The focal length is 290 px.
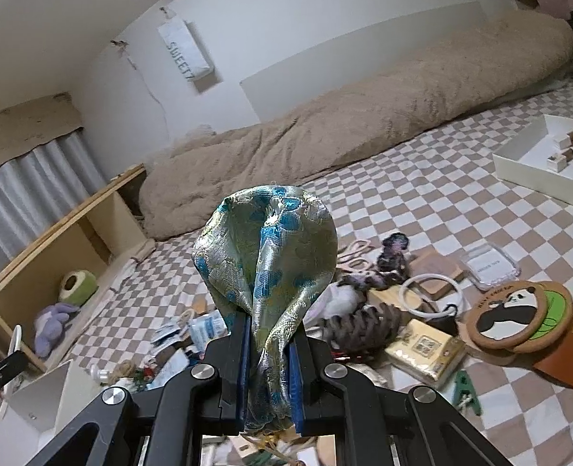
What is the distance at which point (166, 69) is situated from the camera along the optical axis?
3.496ft

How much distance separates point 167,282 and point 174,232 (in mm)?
322

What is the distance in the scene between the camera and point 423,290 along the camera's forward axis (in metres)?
0.35

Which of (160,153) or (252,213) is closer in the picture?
(252,213)

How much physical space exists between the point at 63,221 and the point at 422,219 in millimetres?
1002

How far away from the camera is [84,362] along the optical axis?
548 millimetres

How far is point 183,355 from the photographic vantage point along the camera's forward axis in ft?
1.37

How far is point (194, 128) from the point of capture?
1200 millimetres

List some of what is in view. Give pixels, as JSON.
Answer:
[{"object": "white box", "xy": [39, 407]}]

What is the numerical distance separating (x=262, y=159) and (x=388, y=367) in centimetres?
81.6

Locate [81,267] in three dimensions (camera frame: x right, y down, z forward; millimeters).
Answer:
(-857, 141, 992)

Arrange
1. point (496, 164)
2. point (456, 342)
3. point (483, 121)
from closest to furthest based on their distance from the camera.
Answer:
point (456, 342)
point (496, 164)
point (483, 121)

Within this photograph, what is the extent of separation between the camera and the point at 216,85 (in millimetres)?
1100

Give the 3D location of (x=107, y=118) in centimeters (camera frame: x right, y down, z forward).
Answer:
(-89.9, -59.4, 119.1)

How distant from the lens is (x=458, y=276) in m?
0.34

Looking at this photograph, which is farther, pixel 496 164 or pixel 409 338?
pixel 496 164

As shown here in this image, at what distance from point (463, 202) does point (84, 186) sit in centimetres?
151.6

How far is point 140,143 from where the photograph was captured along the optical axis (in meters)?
1.25
